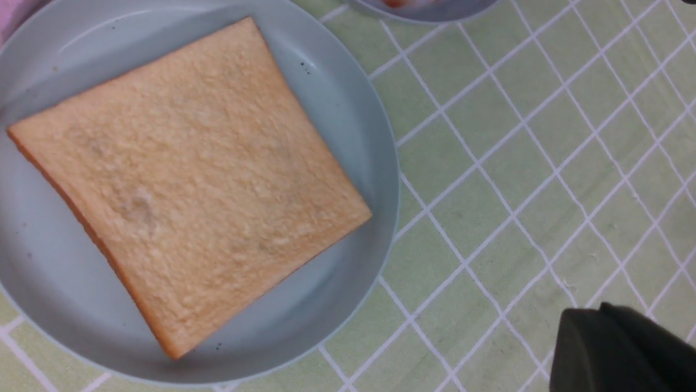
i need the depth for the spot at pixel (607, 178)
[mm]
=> 395 mm
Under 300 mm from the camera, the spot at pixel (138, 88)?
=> yes
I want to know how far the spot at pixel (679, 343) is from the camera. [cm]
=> 9.6 cm
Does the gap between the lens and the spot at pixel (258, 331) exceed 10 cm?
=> yes
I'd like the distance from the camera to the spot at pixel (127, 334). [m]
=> 0.252 m
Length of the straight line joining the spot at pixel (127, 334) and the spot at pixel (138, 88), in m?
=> 0.106 m
